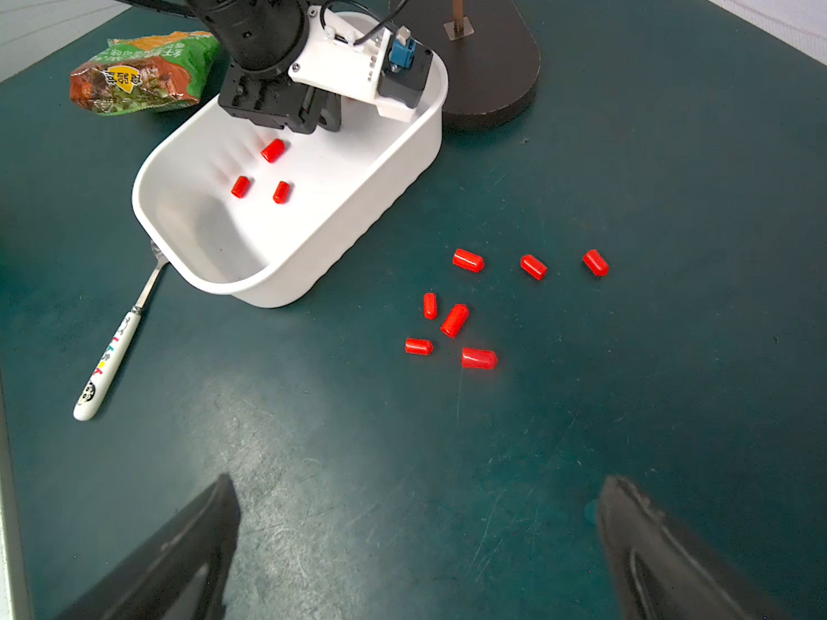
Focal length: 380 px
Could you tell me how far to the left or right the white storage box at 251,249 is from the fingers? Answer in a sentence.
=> Relative to the jaws, the side-to-side position of the white storage box at 251,249 is 14.6 cm left.
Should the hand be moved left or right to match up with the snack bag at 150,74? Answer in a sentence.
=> Relative to the gripper, the snack bag at 150,74 is on the left.
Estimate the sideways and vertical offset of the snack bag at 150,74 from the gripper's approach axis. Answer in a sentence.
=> Aligning the claw with the snack bag at 150,74 in gripper coordinates takes 25.6 cm left and 10.0 cm up.
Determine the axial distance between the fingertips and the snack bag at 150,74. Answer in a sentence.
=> The approach depth from the fingertips to the snack bag at 150,74 is about 35.0 cm.
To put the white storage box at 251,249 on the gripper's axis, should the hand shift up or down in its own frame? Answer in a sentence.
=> In gripper coordinates, the vertical direction toward the white storage box at 251,249 is down.
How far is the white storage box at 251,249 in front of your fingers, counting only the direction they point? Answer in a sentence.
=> The approach-axis offset between the TCP and the white storage box at 251,249 is 25.7 cm.
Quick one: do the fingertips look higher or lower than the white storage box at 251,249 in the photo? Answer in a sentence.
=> The fingertips are lower in the photo.
